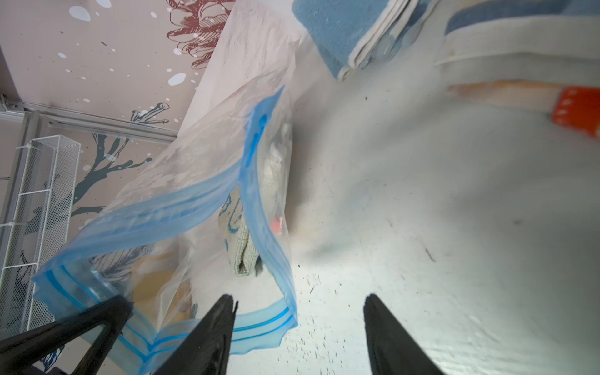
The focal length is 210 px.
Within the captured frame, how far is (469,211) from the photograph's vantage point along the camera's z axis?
0.124 m

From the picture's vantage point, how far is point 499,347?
112 mm

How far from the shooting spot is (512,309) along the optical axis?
10.9 centimetres

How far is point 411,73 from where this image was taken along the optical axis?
153mm

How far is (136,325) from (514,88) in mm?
284

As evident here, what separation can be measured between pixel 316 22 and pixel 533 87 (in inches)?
6.46

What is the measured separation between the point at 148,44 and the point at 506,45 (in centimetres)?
66.5

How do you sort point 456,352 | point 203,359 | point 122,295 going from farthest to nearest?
point 122,295 > point 456,352 > point 203,359

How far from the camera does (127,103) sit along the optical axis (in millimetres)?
652

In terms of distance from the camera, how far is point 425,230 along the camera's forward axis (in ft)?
0.463

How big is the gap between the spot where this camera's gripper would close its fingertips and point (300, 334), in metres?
0.166

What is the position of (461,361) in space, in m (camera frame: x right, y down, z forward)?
(0.096, 0.097, 0.123)

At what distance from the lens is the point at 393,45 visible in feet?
0.514

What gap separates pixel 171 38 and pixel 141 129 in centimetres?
38.1

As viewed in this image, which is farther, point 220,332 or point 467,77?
point 467,77

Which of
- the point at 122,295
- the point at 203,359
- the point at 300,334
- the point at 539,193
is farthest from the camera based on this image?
the point at 300,334

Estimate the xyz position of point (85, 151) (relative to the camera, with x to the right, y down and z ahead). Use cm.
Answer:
(-66.5, -9.7, 65.6)

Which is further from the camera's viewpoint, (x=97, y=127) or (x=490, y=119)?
(x=97, y=127)

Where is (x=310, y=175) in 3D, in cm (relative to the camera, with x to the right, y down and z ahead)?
(1.4, -1.0, 22.7)

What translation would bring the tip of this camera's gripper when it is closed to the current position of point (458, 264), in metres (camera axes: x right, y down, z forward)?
(0.096, -0.006, 0.032)

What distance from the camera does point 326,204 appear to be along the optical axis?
209mm

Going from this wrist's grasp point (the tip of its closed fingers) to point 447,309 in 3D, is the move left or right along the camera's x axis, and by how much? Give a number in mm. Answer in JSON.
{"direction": "right", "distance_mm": 92}

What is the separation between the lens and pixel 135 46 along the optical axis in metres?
0.504

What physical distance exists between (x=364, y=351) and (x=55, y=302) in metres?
0.220

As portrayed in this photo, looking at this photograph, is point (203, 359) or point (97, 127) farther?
point (97, 127)

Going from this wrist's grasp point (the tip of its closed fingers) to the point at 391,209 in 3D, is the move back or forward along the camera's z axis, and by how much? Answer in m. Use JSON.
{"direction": "forward", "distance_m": 0.064}

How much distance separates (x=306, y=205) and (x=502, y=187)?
0.157 m
